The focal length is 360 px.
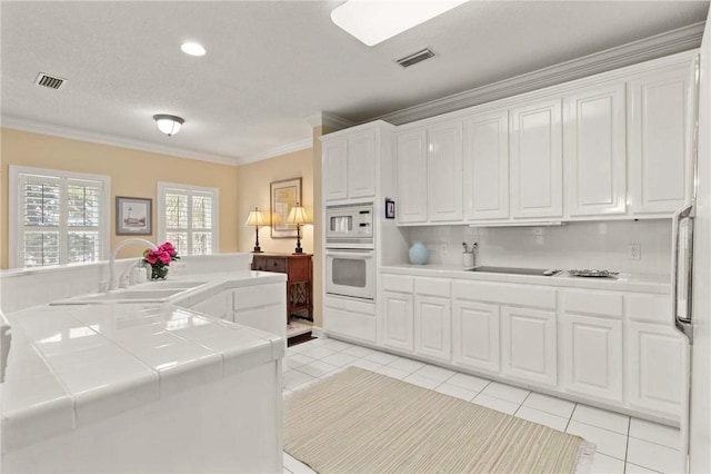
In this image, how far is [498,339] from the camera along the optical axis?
286 cm

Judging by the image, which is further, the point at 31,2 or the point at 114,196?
the point at 114,196

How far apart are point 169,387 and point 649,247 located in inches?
128

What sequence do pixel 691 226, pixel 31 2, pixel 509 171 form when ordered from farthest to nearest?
pixel 509 171
pixel 31 2
pixel 691 226

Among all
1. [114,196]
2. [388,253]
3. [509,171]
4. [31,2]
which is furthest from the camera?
[114,196]

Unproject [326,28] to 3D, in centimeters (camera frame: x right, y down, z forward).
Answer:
(-20, -142, 247)

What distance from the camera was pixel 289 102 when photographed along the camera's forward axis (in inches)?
151

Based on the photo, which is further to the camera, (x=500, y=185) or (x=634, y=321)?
(x=500, y=185)

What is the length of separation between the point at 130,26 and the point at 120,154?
128 inches

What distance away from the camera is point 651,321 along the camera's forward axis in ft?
7.38

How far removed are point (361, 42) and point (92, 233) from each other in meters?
4.45

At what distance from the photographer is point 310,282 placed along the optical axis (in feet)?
16.7

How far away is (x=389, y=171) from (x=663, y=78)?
7.19 feet

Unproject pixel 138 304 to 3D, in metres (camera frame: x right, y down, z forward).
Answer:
(-0.92, 0.28, 1.53)

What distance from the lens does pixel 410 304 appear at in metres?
3.40

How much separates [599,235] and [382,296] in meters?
1.93

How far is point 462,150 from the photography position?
3.32m

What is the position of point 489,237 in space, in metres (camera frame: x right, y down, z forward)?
(1.29, 0.01, 3.49)

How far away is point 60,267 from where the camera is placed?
6.04 ft

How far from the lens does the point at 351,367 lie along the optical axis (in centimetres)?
323

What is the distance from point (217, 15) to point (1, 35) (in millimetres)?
1556

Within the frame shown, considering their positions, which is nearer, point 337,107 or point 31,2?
point 31,2

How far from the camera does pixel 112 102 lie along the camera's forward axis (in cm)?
380
